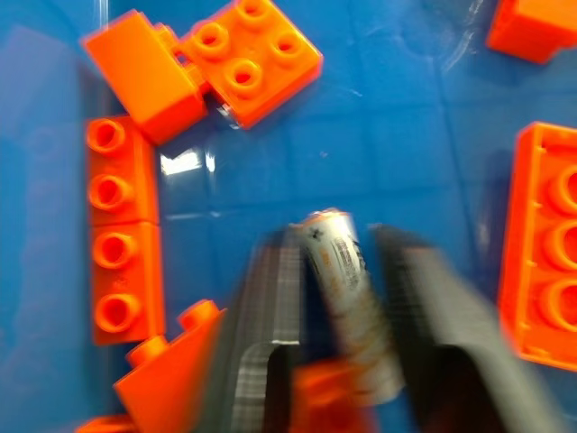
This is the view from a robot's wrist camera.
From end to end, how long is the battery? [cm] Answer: Roughly 4.8 centimeters at its longest.
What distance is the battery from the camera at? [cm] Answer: About 8.8 centimeters from the camera.
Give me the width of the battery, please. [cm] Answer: Around 1.3 centimeters, I'd say.
